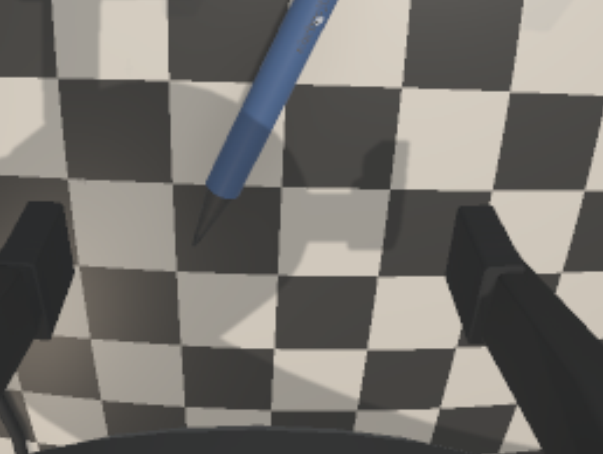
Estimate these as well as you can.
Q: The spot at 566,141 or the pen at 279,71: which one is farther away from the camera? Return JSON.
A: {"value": "spot at 566,141"}
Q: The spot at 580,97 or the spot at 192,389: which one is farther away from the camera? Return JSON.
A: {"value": "spot at 192,389"}
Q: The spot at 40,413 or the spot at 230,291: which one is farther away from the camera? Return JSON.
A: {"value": "spot at 40,413"}
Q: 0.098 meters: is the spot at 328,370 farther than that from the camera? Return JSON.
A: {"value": true}
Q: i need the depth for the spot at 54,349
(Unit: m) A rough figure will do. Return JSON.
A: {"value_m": 0.23}
